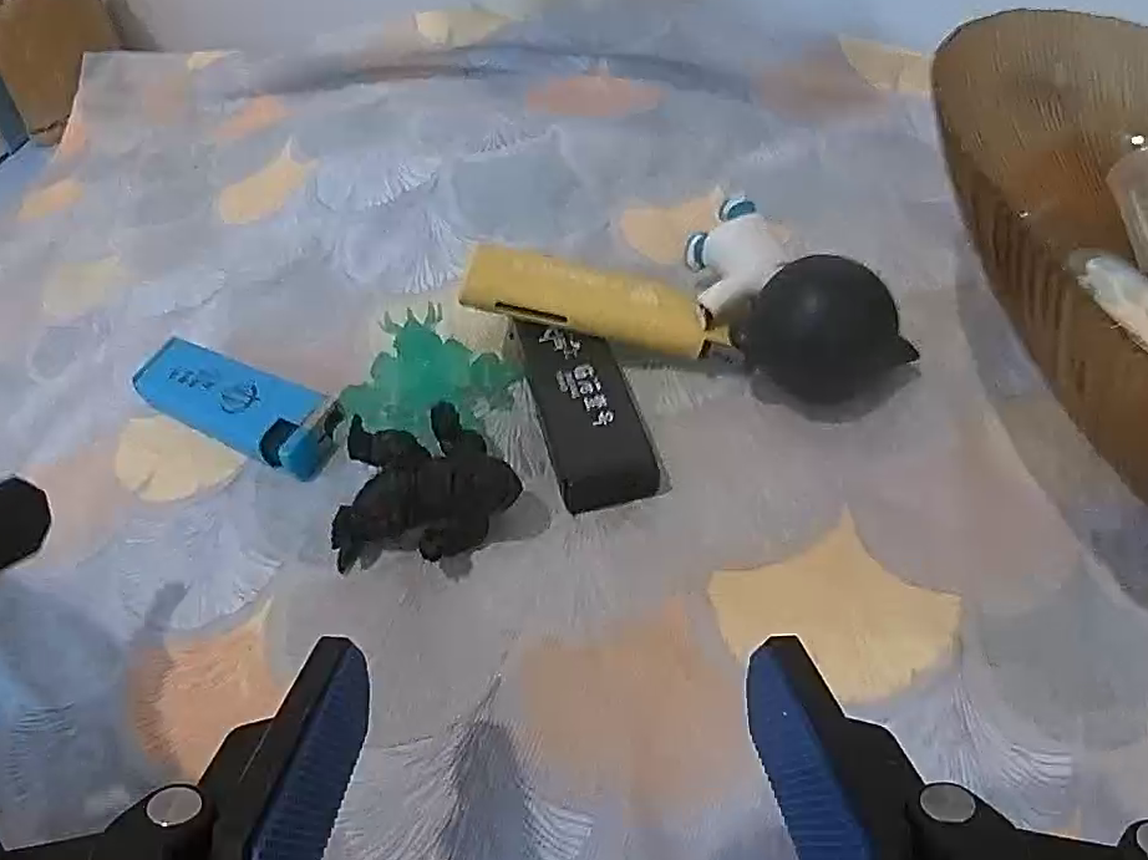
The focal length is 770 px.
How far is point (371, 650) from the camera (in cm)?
16.8
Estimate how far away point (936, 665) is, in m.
0.14
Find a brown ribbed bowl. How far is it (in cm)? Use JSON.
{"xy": [1017, 271], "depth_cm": 13.2}
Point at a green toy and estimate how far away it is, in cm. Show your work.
Pixel: (435, 371)
Edges: (381, 351), (486, 427)
Size in pixels = √((486 - 381)² + (427 - 351)²) = 130 px
Actual size ≈ 3.6 cm
Distance from the camera = focal length × actual size / size in pixels = 770 × 3.6 / 130 = 21.3 cm
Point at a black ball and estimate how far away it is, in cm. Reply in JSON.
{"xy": [831, 324], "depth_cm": 17.6}
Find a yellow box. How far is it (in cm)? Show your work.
Pixel: (590, 299)
Edges: (465, 268), (727, 334)
Size in pixels = √((727 - 465)² + (334 - 268)²) = 270 px
Actual size ≈ 7.2 cm
Distance from the camera = focal length × actual size / size in pixels = 770 × 7.2 / 270 = 20.5 cm
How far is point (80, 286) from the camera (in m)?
0.29
